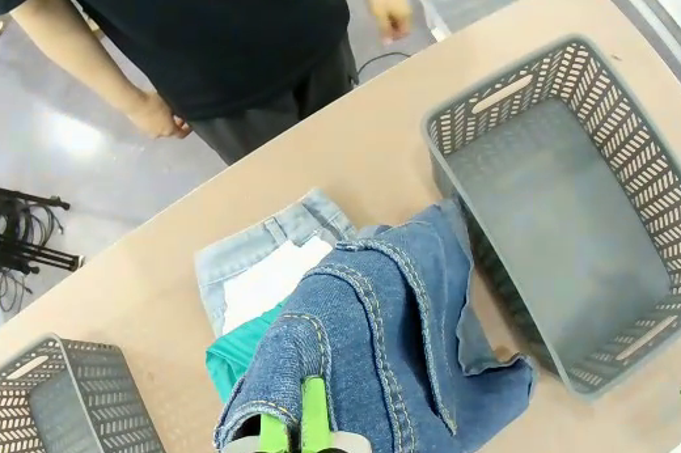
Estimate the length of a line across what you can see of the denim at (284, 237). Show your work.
Physical size ≈ 18.7 cm
Edge pixels: (202, 298), (333, 202)
Size in the image = sqrt((333 - 202)^2 + (298 - 202)^2) = 162 px
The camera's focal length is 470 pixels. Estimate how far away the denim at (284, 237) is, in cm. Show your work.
Distance from the camera = focal length * physical size / size in the image = 470 * 18.7 / 162 = 54.3 cm
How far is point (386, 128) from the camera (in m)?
0.55
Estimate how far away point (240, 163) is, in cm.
60.0
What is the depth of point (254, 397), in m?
0.13
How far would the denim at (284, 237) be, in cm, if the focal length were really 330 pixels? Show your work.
Distance from the camera = focal length * physical size / size in the image = 330 * 18.7 / 162 = 38.1 cm
